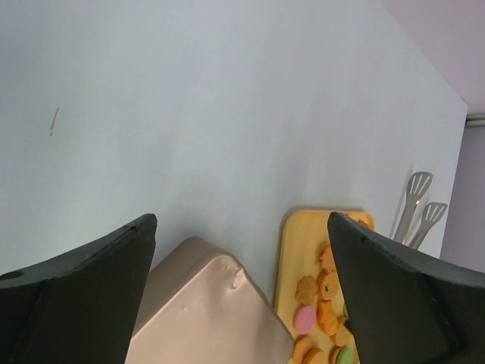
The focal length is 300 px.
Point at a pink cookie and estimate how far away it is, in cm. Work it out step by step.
Position in the image: (305, 315)
Endpoints: (304, 305), (304, 334)
Span in pixels = 334 − 305 = 29 px
Real span ≈ 4.4 cm
Depth = focal length × real span / span in pixels = 300 × 4.4 / 29 = 45.5 cm
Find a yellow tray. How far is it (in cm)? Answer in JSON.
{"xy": [305, 233], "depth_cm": 43.8}
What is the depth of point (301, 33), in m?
0.407
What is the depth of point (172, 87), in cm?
30.8
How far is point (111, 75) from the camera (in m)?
0.274
